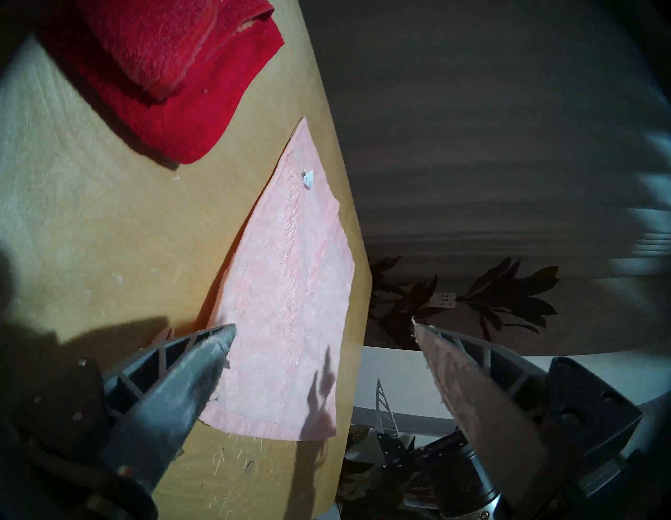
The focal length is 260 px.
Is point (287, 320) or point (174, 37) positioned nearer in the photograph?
point (174, 37)

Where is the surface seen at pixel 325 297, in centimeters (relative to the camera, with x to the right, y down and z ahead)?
(-0.8, 6.1, 39.8)

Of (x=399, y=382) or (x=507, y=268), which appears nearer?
(x=399, y=382)

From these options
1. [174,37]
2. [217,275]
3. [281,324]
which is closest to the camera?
[174,37]

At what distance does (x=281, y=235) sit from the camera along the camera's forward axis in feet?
0.881

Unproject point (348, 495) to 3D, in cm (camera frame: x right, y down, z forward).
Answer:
(6.2, 87.4, 80.8)

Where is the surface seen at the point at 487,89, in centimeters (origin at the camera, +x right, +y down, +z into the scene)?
(52.1, -56.4, 74.1)

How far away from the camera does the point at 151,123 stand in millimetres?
112

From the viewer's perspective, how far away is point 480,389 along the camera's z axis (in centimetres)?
6.8

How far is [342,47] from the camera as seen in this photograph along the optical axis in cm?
75.3

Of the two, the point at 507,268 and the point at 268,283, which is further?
the point at 507,268

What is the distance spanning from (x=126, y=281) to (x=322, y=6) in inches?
38.10

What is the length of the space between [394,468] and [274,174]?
13.21 inches

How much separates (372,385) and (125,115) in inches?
35.37

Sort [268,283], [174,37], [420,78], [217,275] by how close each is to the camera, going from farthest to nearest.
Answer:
[420,78] > [268,283] > [217,275] > [174,37]

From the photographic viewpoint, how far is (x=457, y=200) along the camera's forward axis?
1090mm

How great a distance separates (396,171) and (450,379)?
3.537 feet

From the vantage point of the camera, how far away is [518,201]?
1016 millimetres

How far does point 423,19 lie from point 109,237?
0.967m

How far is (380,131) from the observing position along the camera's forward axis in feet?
3.098

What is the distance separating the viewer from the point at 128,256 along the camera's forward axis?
126 millimetres

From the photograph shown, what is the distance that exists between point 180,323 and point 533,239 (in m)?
1.471

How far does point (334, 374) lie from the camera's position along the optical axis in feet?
1.428
